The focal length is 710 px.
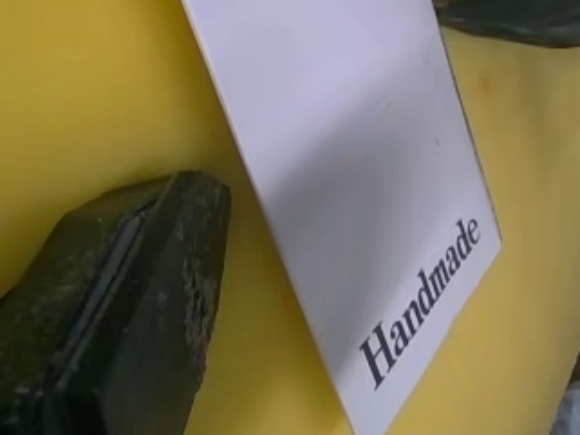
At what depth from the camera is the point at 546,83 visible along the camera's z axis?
196 mm

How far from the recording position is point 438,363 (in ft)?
0.460

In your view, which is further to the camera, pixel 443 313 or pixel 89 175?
pixel 443 313

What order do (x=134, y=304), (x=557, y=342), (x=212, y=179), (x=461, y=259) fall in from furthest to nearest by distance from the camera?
(x=557, y=342), (x=461, y=259), (x=212, y=179), (x=134, y=304)

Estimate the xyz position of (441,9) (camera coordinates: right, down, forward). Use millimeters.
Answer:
(31, -42, 141)

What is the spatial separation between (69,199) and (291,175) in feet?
0.097

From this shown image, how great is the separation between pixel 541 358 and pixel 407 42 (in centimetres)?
10.5

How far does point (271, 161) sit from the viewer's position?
97 mm

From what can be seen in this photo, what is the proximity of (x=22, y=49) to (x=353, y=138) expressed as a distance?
0.050 m

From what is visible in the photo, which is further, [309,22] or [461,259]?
[461,259]

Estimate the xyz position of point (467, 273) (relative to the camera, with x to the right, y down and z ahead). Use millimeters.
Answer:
(35, 11, 140)

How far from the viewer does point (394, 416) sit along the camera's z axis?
11.8 centimetres

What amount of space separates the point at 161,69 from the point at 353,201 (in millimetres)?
36

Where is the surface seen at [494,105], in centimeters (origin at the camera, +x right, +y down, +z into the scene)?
(4.9, -2.6, 16.5)

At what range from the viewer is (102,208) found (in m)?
0.082

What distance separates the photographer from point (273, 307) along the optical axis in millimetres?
104

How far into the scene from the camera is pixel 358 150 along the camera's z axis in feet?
0.367

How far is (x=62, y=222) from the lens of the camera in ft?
0.263

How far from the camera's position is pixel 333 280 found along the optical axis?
0.347 feet

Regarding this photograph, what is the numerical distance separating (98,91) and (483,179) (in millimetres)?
90

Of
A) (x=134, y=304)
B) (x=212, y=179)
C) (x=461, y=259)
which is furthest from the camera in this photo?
(x=461, y=259)

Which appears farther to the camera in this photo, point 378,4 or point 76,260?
point 378,4

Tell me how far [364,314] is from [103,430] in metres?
0.054
